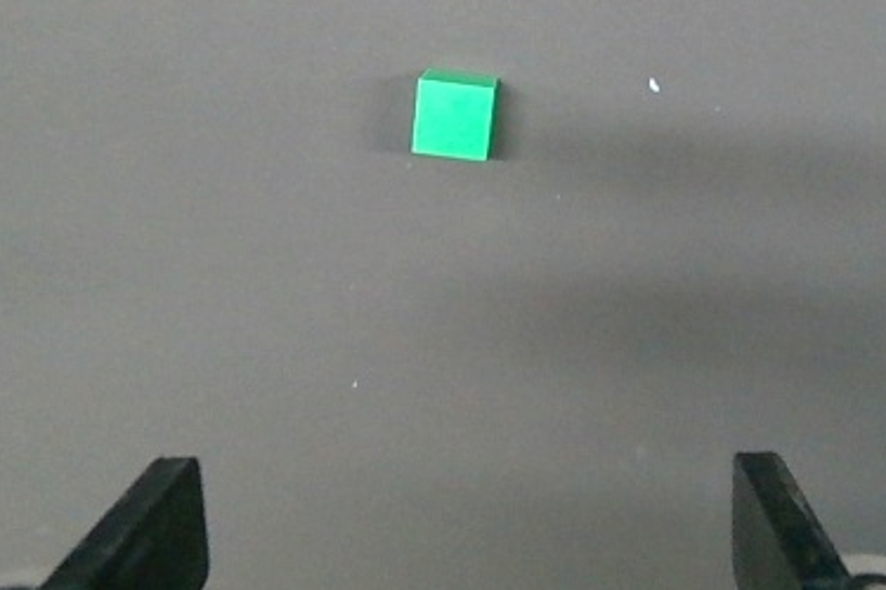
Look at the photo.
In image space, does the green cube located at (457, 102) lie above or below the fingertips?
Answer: Above.
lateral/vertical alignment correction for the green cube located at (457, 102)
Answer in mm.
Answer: 24 millimeters to the left, then 71 millimeters up.
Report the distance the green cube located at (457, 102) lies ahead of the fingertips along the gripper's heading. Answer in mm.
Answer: 270 millimeters.
